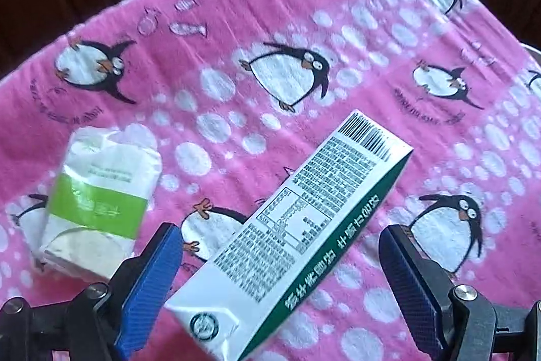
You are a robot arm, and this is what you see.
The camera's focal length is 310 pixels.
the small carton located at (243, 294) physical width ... 0.036 m
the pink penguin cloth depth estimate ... 0.201 m
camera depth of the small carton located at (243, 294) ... 0.101 m
